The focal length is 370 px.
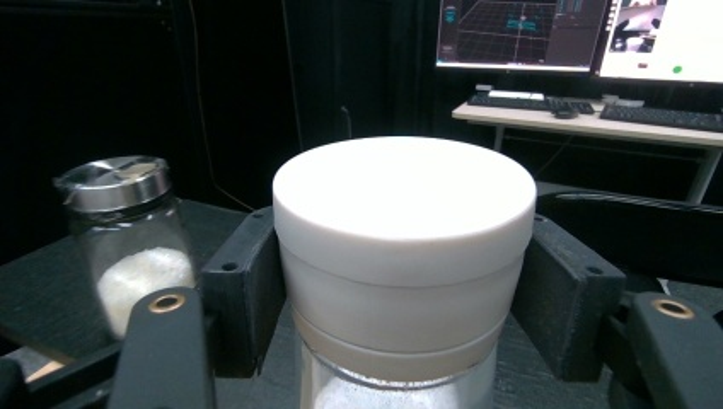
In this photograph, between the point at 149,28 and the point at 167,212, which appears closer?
the point at 167,212

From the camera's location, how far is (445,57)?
1.765 metres

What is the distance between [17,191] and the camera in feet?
3.298

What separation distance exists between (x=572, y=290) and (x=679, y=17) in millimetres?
1873

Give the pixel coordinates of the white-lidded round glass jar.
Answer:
(401, 256)

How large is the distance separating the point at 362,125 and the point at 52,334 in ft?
5.745

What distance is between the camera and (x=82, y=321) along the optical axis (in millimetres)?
251

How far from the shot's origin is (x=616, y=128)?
1233 millimetres

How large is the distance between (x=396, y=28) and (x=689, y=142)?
1427 mm

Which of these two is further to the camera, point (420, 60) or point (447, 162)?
point (420, 60)

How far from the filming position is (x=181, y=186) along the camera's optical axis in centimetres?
149.0

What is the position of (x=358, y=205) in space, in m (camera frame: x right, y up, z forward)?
(0.000, 0.000, 0.064)

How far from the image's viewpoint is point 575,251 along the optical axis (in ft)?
0.234

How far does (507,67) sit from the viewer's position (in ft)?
5.544

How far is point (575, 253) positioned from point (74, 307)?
31.8 cm

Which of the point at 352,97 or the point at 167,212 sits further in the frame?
the point at 352,97

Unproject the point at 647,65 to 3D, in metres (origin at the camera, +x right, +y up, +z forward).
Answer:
(1.136, 0.552, 1.463)

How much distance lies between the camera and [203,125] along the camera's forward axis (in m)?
1.462
